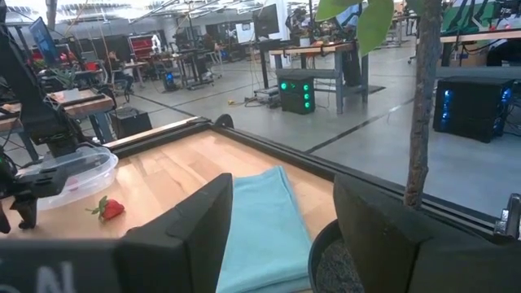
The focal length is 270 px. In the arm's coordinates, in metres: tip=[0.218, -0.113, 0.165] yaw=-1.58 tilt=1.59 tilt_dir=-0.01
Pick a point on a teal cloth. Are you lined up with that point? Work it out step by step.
Teal cloth: pixel (269, 245)
Going straight down, the gripper lands: below the picture
Offset right in the picture ≈ -0.026 m
Offset up in the picture ≈ 0.166 m
Picture right, in the arm's axes = (cos(yaw), sin(yaw)) = (cos(-1.58), sin(-1.58)) = (-0.009, -1.000)
Picture up, in the arm's axes = (-sin(yaw), cos(yaw)) = (1.000, -0.009)
Move = offset right * picture right + offset up * picture up = -0.026 * (-0.009, -1.000) + 0.166 * (1.000, -0.009) = (0.166, 0.025) m
New position = tip + move = (0.218, -0.113) + (0.166, 0.025) = (0.384, -0.088) m
Distance to move = sqrt(0.166^2 + 0.025^2) = 0.168 m
Lined up (within 0.02 m)? 0.168 >= 0.02, so no
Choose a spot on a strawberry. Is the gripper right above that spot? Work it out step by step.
Strawberry: pixel (109, 208)
Going straight down, the gripper lands: below the picture
Offset right in the picture ≈ -0.294 m
Offset up in the picture ≈ 0.287 m
Picture right, in the arm's axes = (cos(yaw), sin(yaw)) = (cos(-1.58), sin(-1.58)) = (-0.009, -1.000)
Picture up, in the arm's axes = (-sin(yaw), cos(yaw)) = (1.000, -0.009)
Move = offset right * picture right + offset up * picture up = -0.294 * (-0.009, -1.000) + 0.287 * (1.000, -0.009) = (0.290, 0.291) m
New position = tip + move = (0.218, -0.113) + (0.290, 0.291) = (0.508, 0.178) m
Distance to move = sqrt(0.290^2 + 0.291^2) = 0.411 m
Lined up (within 0.02 m)? 0.411 >= 0.02, so no
